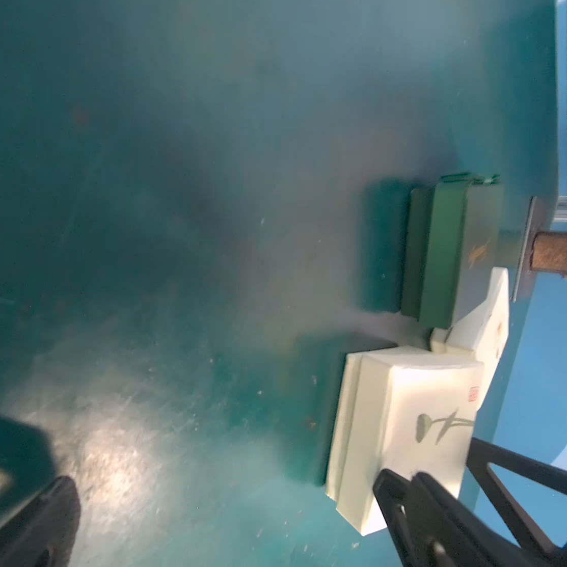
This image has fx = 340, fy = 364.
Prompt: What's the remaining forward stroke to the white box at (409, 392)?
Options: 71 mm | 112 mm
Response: 71 mm

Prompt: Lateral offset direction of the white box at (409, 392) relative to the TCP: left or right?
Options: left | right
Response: right

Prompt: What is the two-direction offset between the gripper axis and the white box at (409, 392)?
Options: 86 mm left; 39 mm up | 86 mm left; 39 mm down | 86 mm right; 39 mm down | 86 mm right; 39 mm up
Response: 86 mm right; 39 mm down

